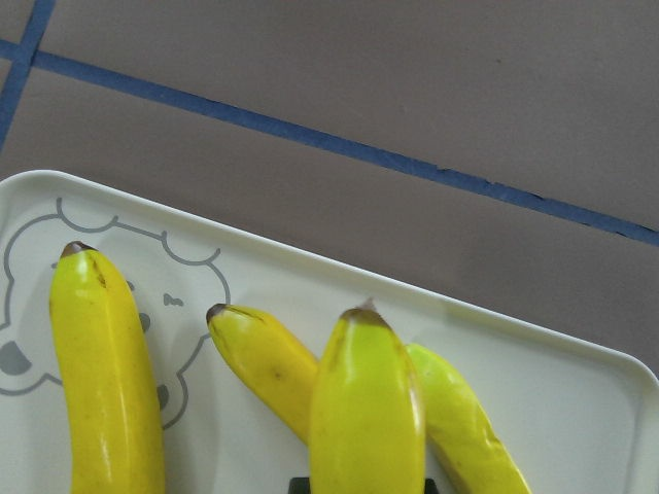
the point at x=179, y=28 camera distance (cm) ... 27.1
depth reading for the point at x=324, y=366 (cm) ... 16.1
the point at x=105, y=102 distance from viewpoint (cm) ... 25.9
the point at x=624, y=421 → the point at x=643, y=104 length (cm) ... 20.0
